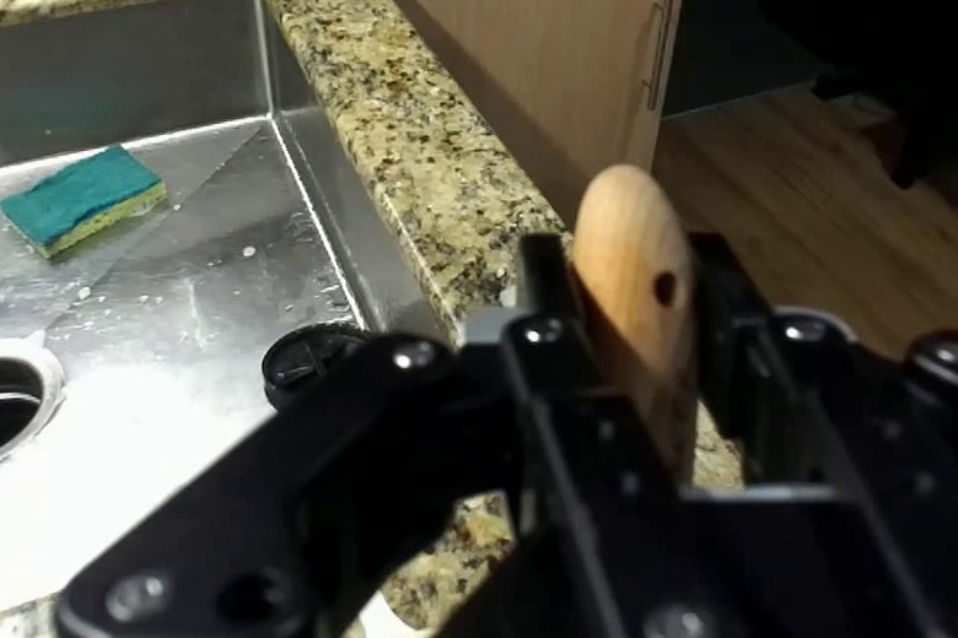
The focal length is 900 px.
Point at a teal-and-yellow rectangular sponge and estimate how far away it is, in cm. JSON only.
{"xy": [86, 198], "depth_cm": 74.3}
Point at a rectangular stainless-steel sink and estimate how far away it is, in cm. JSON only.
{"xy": [141, 70], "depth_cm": 78.6}
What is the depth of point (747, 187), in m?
1.93
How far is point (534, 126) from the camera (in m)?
1.34
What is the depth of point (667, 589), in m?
0.07
